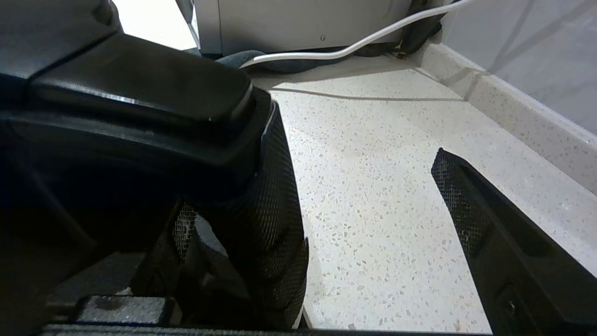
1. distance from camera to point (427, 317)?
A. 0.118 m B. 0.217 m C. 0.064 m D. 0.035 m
B.
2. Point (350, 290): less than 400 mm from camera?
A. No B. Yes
B.
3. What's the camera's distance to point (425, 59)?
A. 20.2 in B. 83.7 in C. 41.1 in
A.
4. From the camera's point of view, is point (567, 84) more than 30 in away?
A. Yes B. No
B.
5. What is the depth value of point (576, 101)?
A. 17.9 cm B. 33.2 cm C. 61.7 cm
B.
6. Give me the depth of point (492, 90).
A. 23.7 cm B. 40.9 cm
B.
